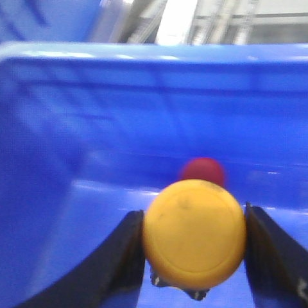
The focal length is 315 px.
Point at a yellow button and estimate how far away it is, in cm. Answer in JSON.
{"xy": [194, 233], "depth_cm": 11.1}
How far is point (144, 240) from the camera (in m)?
0.11
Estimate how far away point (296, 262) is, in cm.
7.7
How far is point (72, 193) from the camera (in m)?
0.36
